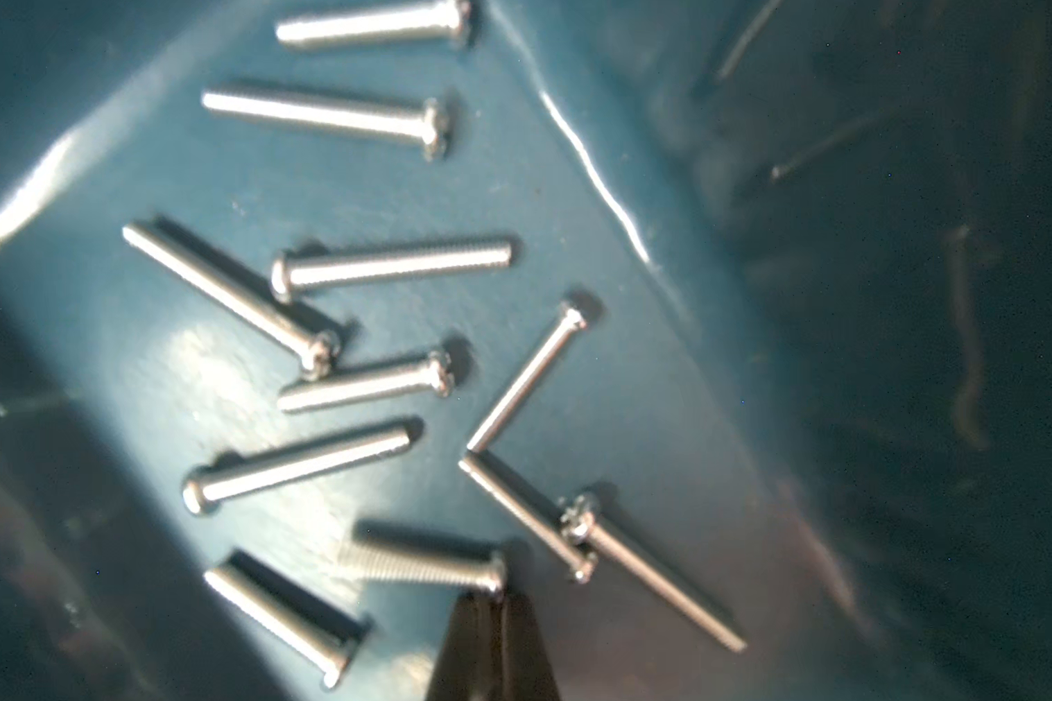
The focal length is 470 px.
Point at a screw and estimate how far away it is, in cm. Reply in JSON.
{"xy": [313, 347], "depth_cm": 8.8}
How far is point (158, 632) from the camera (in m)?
0.097
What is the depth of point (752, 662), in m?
0.097
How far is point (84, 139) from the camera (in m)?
0.086
